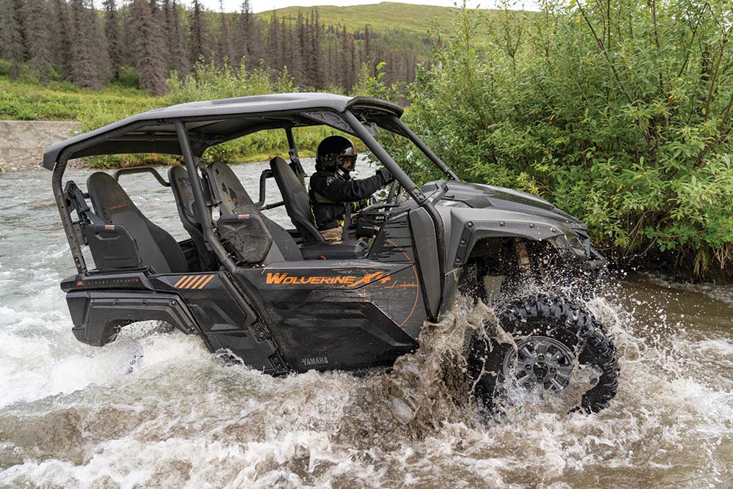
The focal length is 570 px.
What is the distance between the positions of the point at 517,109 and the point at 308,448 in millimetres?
4399

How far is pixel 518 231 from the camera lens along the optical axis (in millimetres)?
3297

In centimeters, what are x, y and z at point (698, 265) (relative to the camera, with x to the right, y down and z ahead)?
(342, 22, 586)

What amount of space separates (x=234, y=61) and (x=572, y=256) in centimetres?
6374

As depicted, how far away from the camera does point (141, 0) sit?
5591 centimetres

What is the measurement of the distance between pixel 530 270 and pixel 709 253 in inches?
126

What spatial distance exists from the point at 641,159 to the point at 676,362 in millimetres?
1902

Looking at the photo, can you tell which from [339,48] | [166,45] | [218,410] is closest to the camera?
[218,410]

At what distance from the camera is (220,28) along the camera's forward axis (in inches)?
2761

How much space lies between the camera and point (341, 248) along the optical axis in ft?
13.3

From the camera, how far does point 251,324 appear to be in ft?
12.1

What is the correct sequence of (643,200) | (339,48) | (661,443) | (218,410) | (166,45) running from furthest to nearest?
(339,48), (166,45), (643,200), (218,410), (661,443)

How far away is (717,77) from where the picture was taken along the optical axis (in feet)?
15.9

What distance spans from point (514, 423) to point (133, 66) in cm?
6358

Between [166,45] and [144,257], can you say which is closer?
[144,257]

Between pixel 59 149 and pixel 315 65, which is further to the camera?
pixel 315 65

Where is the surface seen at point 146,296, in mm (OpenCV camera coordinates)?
(-1466, 348, 3797)

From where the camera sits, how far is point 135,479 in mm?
3203

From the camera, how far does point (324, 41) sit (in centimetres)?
7462

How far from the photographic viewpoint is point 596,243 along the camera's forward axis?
6.11 meters

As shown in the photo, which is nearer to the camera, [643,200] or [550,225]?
[550,225]

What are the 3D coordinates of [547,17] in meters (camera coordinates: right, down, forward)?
(1.84, -2.31, 5.79)

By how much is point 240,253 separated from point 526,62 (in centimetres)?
400
